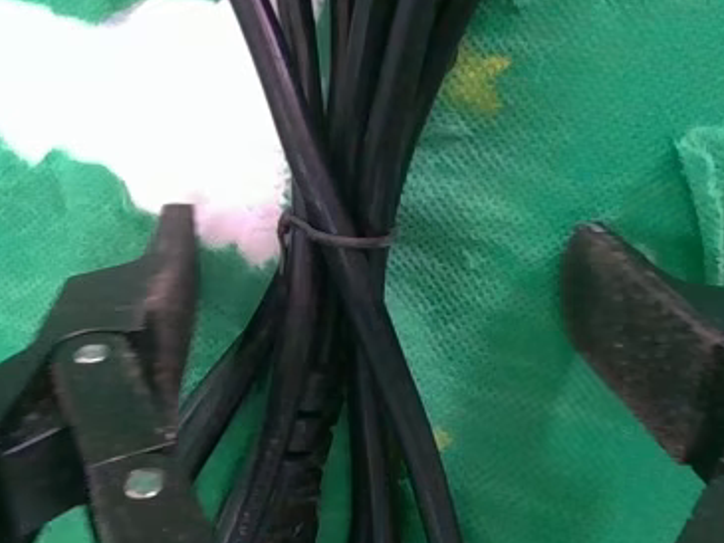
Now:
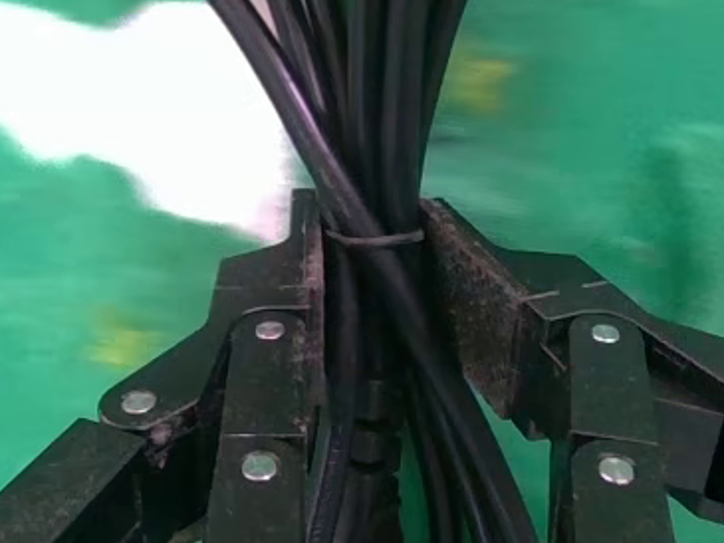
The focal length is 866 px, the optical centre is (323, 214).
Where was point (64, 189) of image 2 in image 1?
[53, 190]
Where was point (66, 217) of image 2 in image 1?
[55, 215]
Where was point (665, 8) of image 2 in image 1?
[673, 7]
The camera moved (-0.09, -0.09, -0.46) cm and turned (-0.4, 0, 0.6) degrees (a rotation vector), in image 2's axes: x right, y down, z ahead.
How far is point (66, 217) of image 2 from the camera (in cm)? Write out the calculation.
Same point in image 1: (55, 215)
Lens distortion: small
Corrected for the turn = (55, 215) rotated by (0.4, 0, -0.6) degrees = (55, 212)
Parallax in x = 55 - 66 = -11 px
Pixels from centre = 55 - 323 = -268 px
Depth = (focal length · move right - pixels from centre · move ahead) / parallax = (866 · (-0.09) - (-268) · (-0.46)) / (-11) = (-77.94 - 123.28) / (-11) = -201.22 / (-11) = 18.3 cm
